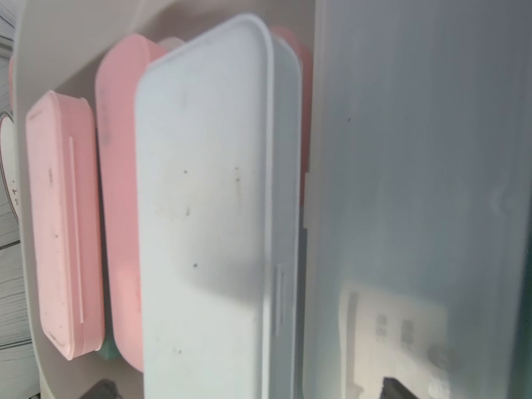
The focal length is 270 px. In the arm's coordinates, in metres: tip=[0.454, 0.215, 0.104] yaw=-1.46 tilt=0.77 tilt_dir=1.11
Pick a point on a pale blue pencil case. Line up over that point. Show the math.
Pale blue pencil case: at (210, 225)
Going straight down, the gripper lands at: (276, 359)
Offset right in the picture ~ -0.031 m
Offset up in the picture ~ 0.048 m
Picture right, in the arm's axes = (cos(yaw), sin(yaw)) = (cos(-1.46), sin(-1.46)) = (0.111, -0.994)
Picture up, in the arm's axes = (-sin(yaw), cos(yaw)) = (0.994, 0.111)
Move = offset right * picture right + offset up * picture up = -0.031 * (0.111, -0.994) + 0.048 * (0.994, 0.111) = (0.044, 0.036) m
New position = tip + move = (0.454, 0.215) + (0.044, 0.036) = (0.498, 0.251) m
Distance to move = sqrt(0.044**2 + 0.036**2) = 0.057 m
Lined up before the move (within 0.02 m)? 0.057 >= 0.02, so no
